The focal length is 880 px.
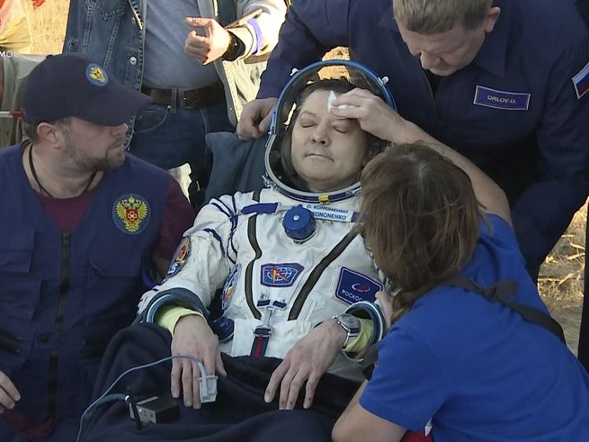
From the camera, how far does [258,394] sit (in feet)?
7.53

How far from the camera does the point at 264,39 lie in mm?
3359

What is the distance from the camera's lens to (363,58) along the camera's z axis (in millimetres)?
2931

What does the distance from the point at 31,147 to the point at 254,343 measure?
93 cm

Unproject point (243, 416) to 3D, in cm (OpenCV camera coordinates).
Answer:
(-13, 51, 229)

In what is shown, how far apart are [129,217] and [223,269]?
33cm

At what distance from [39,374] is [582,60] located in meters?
1.87

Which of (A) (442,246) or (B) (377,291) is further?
(B) (377,291)

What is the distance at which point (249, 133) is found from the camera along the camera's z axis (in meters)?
3.04

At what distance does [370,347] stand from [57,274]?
3.60 feet

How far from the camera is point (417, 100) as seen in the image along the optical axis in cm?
284

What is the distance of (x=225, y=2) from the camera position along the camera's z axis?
3448 millimetres

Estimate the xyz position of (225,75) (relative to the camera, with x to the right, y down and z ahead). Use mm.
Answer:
(-266, -560, 3403)

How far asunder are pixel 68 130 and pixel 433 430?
140 centimetres

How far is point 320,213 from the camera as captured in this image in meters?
2.72

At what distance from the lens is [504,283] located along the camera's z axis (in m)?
1.91

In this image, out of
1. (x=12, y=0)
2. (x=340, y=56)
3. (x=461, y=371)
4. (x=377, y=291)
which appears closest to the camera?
(x=461, y=371)

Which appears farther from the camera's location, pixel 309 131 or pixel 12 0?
pixel 12 0

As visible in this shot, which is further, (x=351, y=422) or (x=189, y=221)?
(x=189, y=221)

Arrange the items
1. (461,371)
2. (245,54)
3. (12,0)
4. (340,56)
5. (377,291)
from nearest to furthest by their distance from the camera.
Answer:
(461,371), (377,291), (245,54), (12,0), (340,56)

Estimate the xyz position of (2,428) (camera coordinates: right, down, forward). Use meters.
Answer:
(-0.90, 0.64, 2.73)

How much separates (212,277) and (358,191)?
1.72 ft

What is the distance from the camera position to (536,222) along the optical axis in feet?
9.01
